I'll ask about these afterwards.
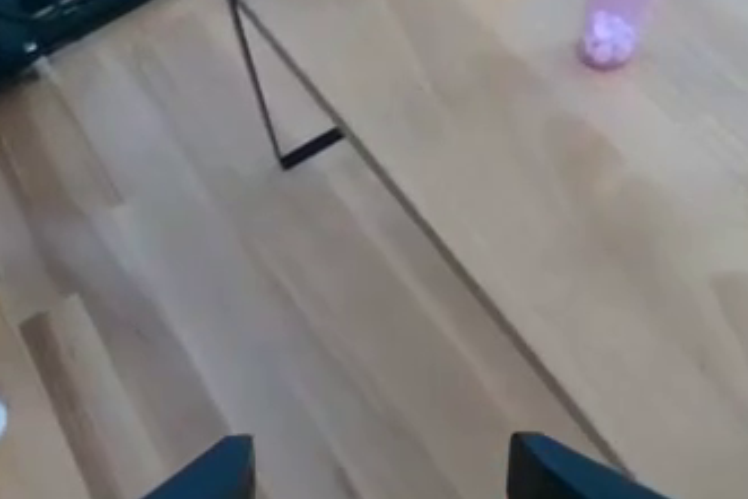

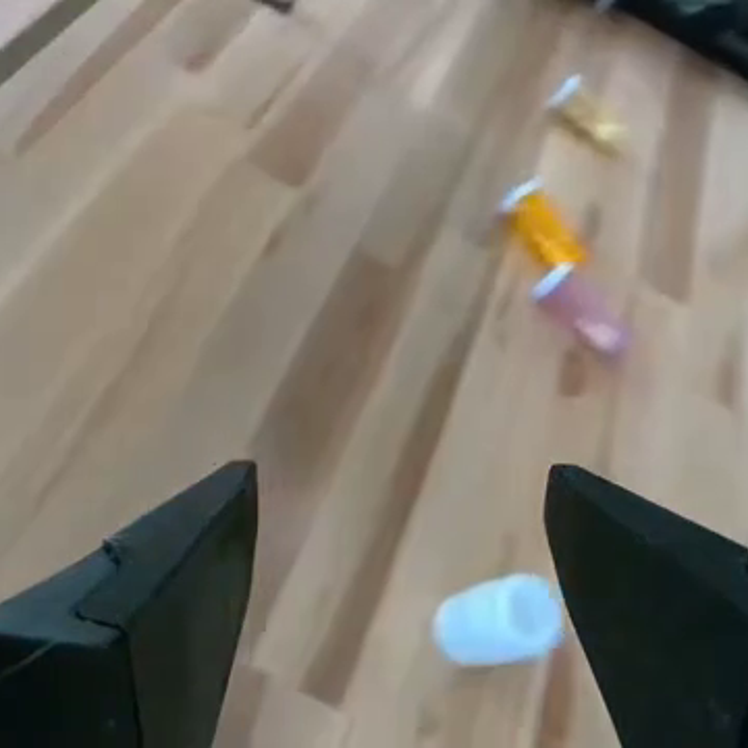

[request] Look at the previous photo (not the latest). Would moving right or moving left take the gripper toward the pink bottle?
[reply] right
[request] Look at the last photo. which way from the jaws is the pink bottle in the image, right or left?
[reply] right
